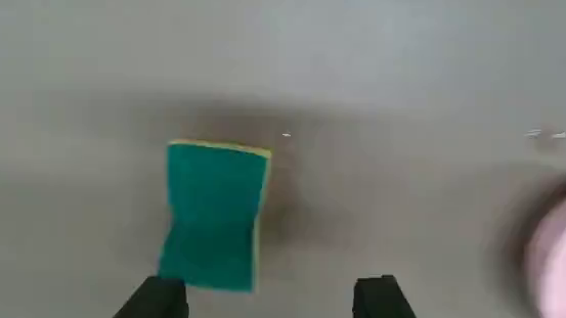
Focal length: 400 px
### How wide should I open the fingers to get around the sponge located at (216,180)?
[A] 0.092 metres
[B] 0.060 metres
B

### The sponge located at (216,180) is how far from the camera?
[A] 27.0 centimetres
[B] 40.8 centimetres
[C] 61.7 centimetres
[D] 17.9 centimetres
A

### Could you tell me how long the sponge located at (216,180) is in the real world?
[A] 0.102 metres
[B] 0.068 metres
A

